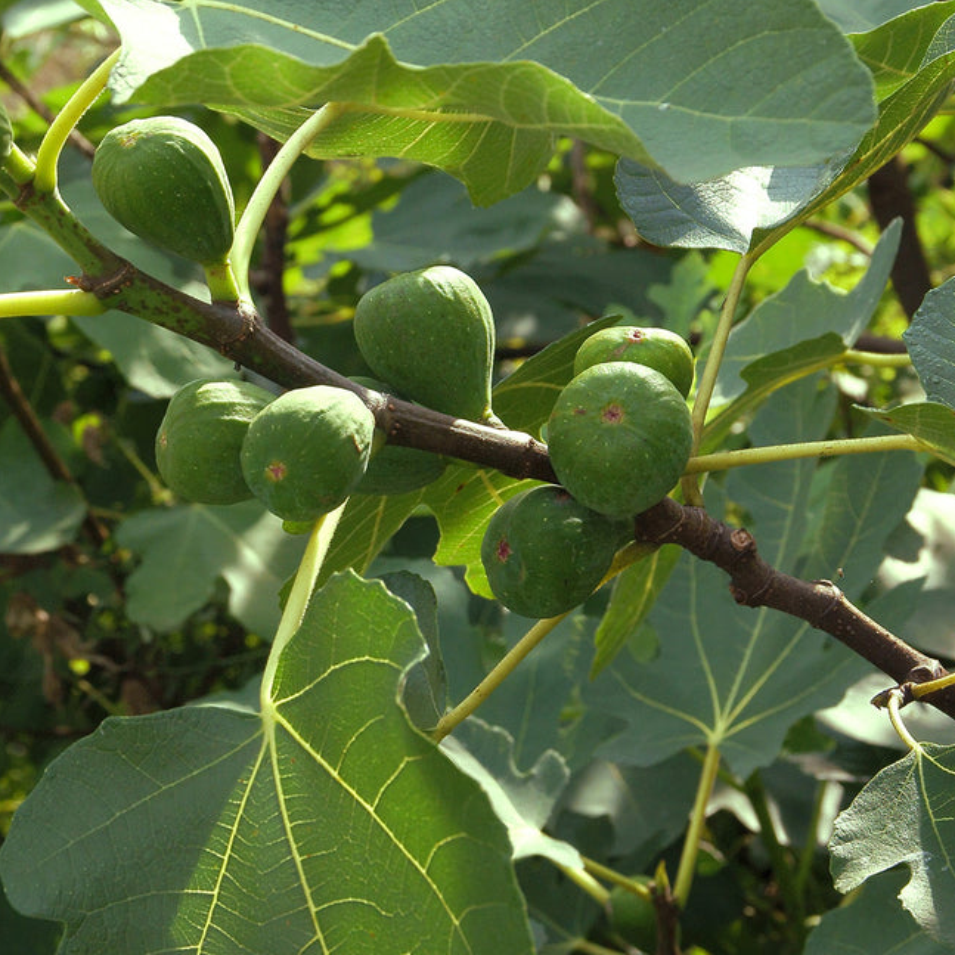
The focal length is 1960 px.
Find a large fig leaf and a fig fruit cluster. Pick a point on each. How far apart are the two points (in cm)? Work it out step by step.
Large fig leaf: pixel (483, 14), depth ≈ 50.1 cm
Fig fruit cluster: pixel (594, 470), depth ≈ 50.2 cm
Difference in the image plane ≈ 12.0 cm
Depth difference = 50.2 - 50.1 = 0.1 cm
Straight-line distance = sqrt(difference in the image plane^2 + depth difference^2) = sqrt(12.0^2 + 0.1^2) = 12.0 cm
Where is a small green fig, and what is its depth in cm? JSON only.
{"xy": [167, 186], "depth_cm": 51.7}
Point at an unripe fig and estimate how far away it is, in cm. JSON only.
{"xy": [619, 437], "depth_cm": 50.0}
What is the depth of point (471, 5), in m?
0.50
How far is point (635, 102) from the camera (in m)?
0.48
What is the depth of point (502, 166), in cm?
57.7
